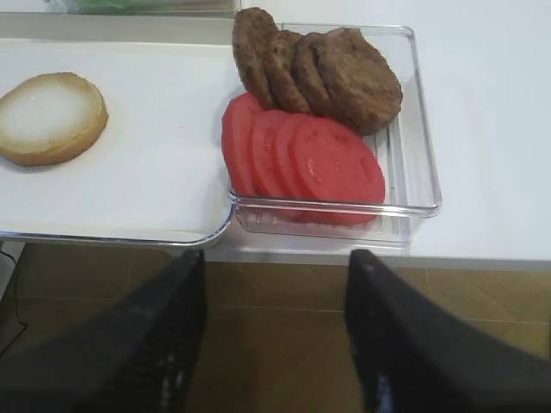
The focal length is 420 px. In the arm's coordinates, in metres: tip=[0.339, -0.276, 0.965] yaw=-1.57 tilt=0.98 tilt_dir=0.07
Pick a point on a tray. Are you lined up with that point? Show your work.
Tray: pixel (148, 185)
Where the gripper would land, going straight down: (299, 381)
Error right in the picture: about -0.112 m
Error up in the picture: about 0.139 m
Picture right, in the arm's axes = (cos(yaw), sin(yaw)) = (cos(-1.57), sin(-1.57)) = (0.001, -1.000)
Picture up, in the arm's axes = (-sin(yaw), cos(yaw)) = (1.000, 0.001)
Move = error right * picture right + error up * picture up = -0.112 * (0.001, -1.000) + 0.139 * (1.000, 0.001) = (0.139, 0.112) m
New position = tip + move = (0.339, -0.276) + (0.139, 0.112) = (0.478, -0.164) m
Length of the move = sqrt(0.139^2 + 0.112^2) = 0.179 m
Lined up (within 0.02 m)? 0.179 >= 0.02, so no
